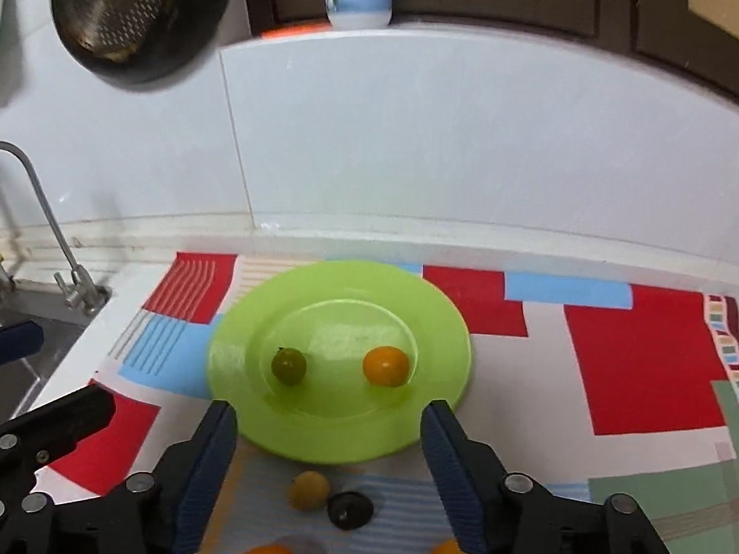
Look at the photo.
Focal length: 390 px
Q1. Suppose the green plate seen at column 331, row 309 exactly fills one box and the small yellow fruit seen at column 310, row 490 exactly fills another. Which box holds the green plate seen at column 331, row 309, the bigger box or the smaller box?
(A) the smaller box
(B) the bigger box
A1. (B)

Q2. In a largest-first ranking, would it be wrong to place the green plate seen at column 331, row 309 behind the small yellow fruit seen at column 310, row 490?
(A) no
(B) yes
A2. (B)

